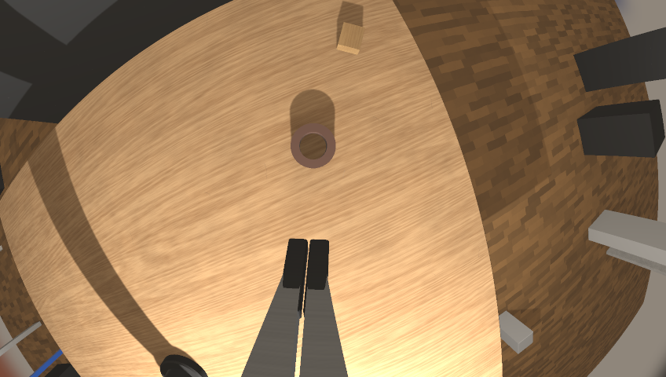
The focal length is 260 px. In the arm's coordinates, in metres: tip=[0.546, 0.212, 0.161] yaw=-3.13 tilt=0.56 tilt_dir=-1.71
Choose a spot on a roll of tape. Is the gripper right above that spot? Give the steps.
Roll of tape: pixel (312, 130)
Spot straight below the gripper: (308, 191)
Gap right in the image ≈ 0.003 m
Gap up in the image ≈ 0.072 m
Image right, in the arm's axes = (cos(yaw), sin(yaw)) = (cos(-3.13), sin(-3.13)) = (-1.000, -0.012)
Image up, in the arm's axes = (-sin(yaw), cos(yaw)) = (0.012, -1.000)
Move = gap right × image right + gap up × image up = 0.003 × (-1.000, -0.012) + 0.072 × (0.012, -1.000) = (-0.002, -0.072) m
New position = tip + move = (0.546, 0.212) + (-0.002, -0.072) = (0.544, 0.140) m
Length of the move = √((-0.002)² + (-0.072)²) = 0.072 m
Lined up (within 0.02 m)? 0.072 ≥ 0.02, so no
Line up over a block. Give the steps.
Block: pixel (350, 38)
Spot straight below the gripper: (308, 191)
Gap right in the image ≈ 0.045 m
Gap up in the image ≈ 0.193 m
Image right, in the arm's axes = (cos(yaw), sin(yaw)) = (cos(-3.13), sin(-3.13)) = (-1.000, -0.012)
Image up, in the arm's axes = (-sin(yaw), cos(yaw)) = (0.012, -1.000)
Move = gap right × image right + gap up × image up = 0.045 × (-1.000, -0.012) + 0.193 × (0.012, -1.000) = (-0.043, -0.194) m
New position = tip + move = (0.546, 0.212) + (-0.043, -0.194) = (0.503, 0.018) m
Length of the move = √((-0.043)² + (-0.194)²) = 0.199 m
Lined up before the move (within 0.02 m)? 0.199 ≥ 0.02, so no
